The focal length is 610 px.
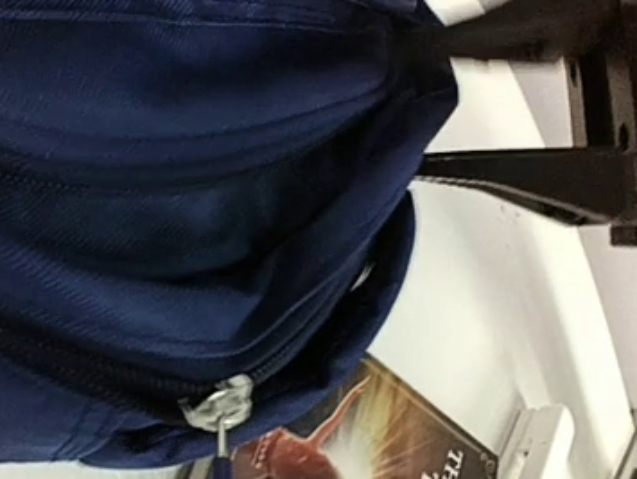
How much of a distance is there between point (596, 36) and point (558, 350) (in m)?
0.367

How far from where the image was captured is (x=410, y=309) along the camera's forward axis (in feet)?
1.181

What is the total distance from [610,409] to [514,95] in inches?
13.13

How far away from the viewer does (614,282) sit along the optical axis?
63.1 cm

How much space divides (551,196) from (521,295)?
12.39 inches

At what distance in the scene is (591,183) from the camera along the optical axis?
6.86 inches

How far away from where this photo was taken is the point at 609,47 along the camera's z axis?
184mm

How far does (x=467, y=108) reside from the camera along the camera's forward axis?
497mm

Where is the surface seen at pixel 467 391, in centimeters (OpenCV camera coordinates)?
(9.9, 9.8, 38.4)

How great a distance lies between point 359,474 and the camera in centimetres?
28.7

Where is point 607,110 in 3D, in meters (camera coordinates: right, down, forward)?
(0.109, -0.047, 0.209)

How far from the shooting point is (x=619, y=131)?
0.595 feet

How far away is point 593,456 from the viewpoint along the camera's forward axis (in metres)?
0.513

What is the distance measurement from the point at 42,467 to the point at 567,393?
0.446 metres

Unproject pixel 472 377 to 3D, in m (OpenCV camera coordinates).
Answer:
(0.104, 0.091, 0.392)

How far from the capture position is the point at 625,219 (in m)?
0.170
